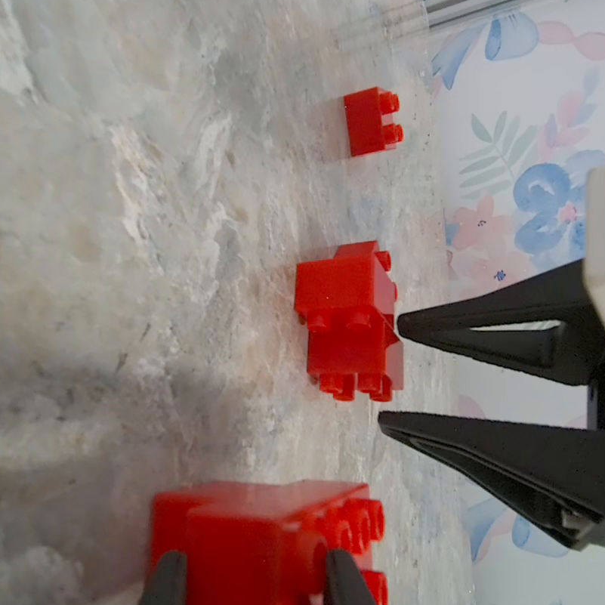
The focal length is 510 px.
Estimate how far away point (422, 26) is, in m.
0.597
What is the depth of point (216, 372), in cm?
14.5
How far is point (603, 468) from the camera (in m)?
0.142
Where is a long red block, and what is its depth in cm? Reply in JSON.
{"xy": [344, 285], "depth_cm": 19.4}
